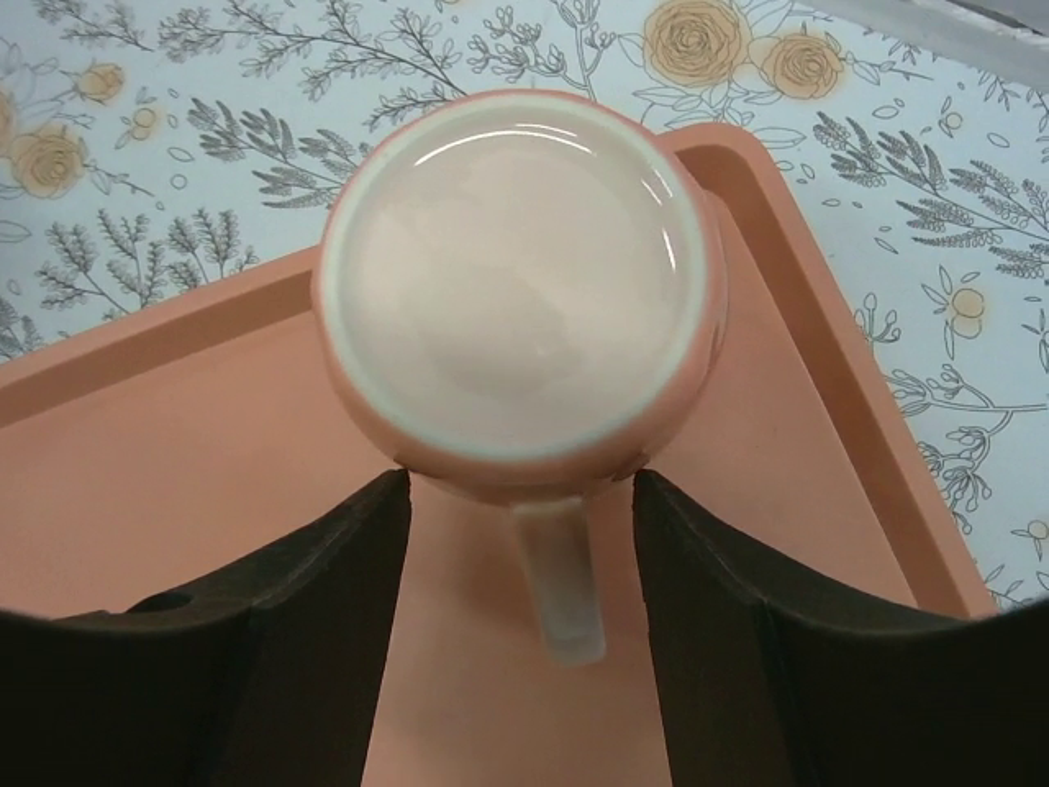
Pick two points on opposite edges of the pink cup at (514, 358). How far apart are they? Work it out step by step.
Actual size ≈ 7.4 cm
Edges: (313, 282), (681, 421)
Size in the image = √((681 - 313)² + (421 - 282)²) = 393 px
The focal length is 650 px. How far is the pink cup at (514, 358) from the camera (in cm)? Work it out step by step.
Distance = focal length × actual size / size in the image = 650 × 7.4 / 393 = 12.2 cm
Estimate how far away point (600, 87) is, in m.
0.239
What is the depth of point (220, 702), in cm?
5.9
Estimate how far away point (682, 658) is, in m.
0.102
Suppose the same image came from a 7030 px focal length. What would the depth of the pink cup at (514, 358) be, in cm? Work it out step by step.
Distance = focal length × actual size / size in the image = 7030 × 7.4 / 393 = 132.4 cm
